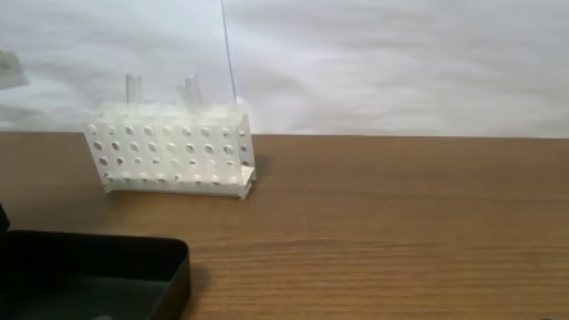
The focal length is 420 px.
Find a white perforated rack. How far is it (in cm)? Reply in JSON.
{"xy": [172, 148], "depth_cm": 46.2}
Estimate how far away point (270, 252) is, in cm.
40.0
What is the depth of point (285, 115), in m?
0.619
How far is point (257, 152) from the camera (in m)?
0.590
